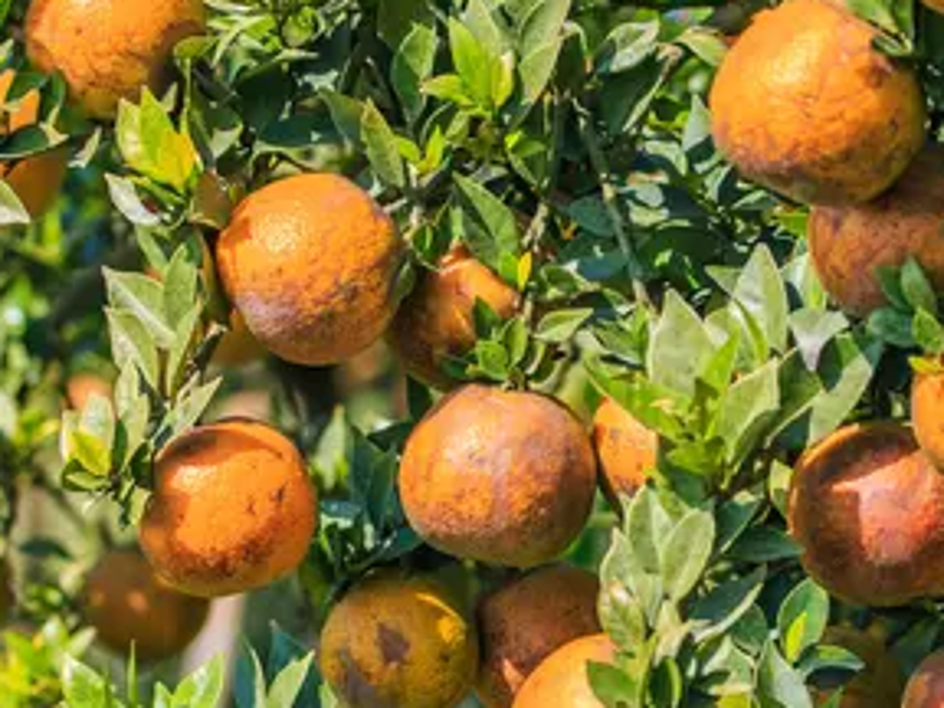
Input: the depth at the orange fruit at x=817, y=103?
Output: Its depth is about 3.9 feet.
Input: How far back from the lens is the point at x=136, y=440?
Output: I'd say 4.2 feet.
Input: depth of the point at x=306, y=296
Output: Roughly 4.1 feet from the viewpoint.
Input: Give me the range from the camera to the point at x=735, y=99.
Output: Maybe 4.0 feet.
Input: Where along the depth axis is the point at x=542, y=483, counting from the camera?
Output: Its depth is about 4.1 feet.
